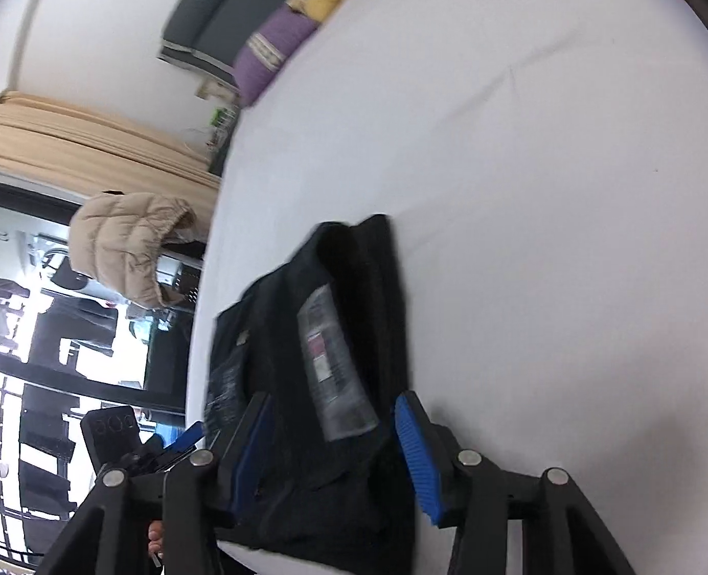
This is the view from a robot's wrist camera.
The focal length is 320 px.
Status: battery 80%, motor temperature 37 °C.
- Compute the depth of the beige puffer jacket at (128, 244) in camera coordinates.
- Approx. 113.5 cm
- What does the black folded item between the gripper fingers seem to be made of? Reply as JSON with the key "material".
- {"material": "fabric"}
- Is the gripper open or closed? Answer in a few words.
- It is open.
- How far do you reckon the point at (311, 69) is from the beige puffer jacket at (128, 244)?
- Approx. 109.1 cm
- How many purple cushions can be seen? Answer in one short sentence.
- There is one purple cushion.
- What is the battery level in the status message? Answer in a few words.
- 80%
